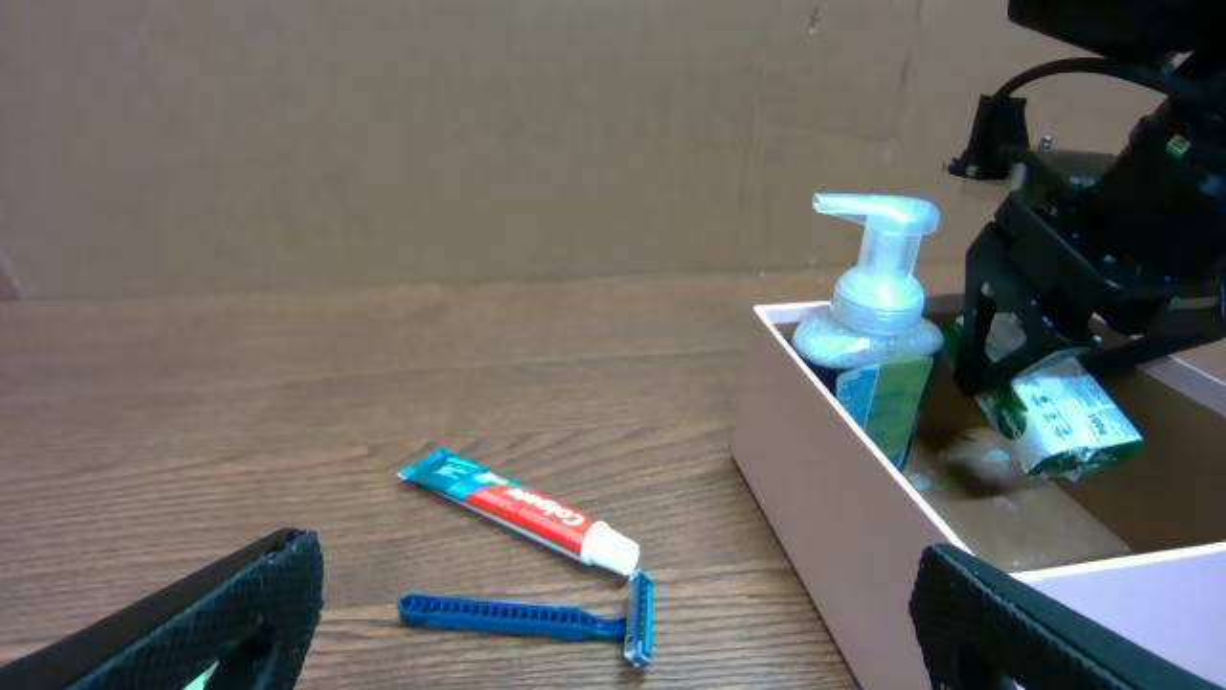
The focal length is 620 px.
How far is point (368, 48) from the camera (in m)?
0.496
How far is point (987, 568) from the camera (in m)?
0.081
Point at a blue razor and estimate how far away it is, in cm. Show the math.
Location: (428, 612)
Edges: (399, 609), (651, 619)
Span in the image = sqrt((651 - 399)**2 + (619 - 609)**2) = 252 px
Actual span ~ 11.3 cm
Distance from the camera = focal length * actual span / span in the image = 620 * 11.3 / 252 = 27.8 cm
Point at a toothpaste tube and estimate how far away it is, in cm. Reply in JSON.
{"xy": [495, 497], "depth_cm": 32.8}
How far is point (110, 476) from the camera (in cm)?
35.7
